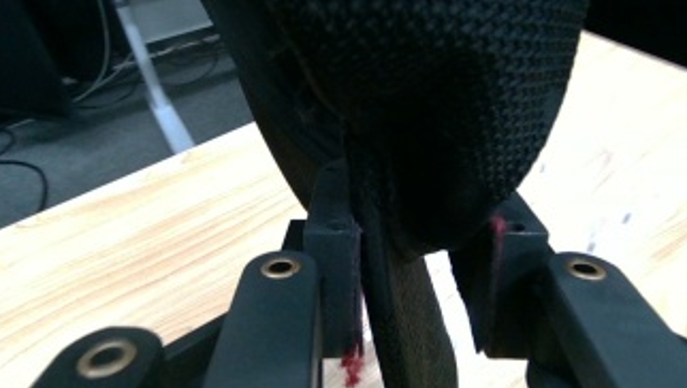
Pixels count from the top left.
In camera coordinates, point (459, 5) has a depth of 6 cm.
Point (521, 139) lies at roughly 7 cm from the camera.
Looking through the camera, point (457, 122) is about 7 cm away.
The camera sees point (606, 335) at a depth of 6 cm.
The real-world distance between point (523, 222) and point (459, 5) is approximately 4 cm.
The distance between the lens and point (523, 222) is 8 cm.
In camera coordinates, point (568, 269) has a depth of 7 cm.
